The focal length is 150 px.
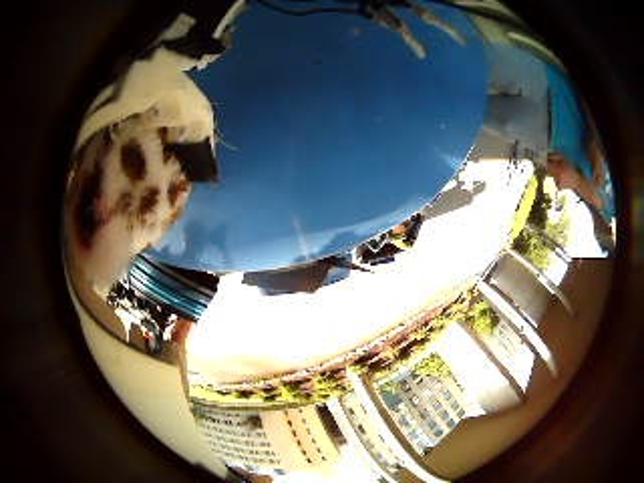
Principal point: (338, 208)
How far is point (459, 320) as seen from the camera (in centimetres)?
392.4

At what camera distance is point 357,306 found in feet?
8.02

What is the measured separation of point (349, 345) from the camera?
289.5 cm

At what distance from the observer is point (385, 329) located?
3.26 m

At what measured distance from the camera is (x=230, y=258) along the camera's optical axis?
0.19 m

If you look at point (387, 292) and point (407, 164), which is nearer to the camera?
point (407, 164)

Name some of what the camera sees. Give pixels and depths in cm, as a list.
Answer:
- blue cloth (343, 129): 16.6 cm

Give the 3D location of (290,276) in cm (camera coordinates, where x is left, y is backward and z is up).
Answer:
(19.6, -62.7, -22.3)

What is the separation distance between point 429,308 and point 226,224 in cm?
541.8

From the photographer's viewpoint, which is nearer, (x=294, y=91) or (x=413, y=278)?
(x=294, y=91)

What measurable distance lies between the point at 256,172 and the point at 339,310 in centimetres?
251.7

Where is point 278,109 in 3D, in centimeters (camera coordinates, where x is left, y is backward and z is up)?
(6.2, -13.3, 12.6)

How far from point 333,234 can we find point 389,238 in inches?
36.53

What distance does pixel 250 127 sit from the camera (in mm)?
131

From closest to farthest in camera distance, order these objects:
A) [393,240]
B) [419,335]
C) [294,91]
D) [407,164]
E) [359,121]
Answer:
[294,91]
[359,121]
[407,164]
[393,240]
[419,335]

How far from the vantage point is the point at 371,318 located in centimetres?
278.5

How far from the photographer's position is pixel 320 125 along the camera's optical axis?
6.13 inches

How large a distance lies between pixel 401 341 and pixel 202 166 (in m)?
5.96
